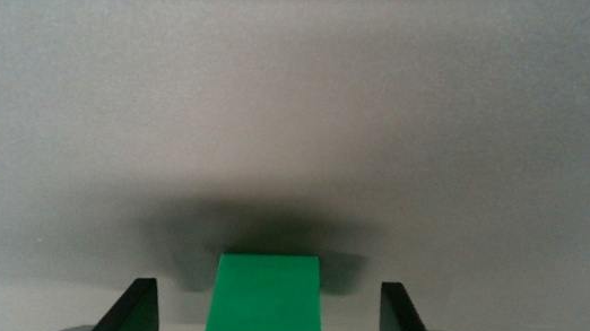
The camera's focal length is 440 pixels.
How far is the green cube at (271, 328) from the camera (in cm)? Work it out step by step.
True size: about 3.3 cm
Opposite edges: (206, 327), (320, 330)
Size in pixels = sqrt((320 - 206)^2 + (330 - 327)^2) = 114 px
Depth = focal length * true size / size in pixels = 440 * 3.3 / 114 = 12.7 cm
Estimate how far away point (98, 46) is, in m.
0.116
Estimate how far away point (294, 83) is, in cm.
11.9
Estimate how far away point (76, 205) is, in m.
0.143
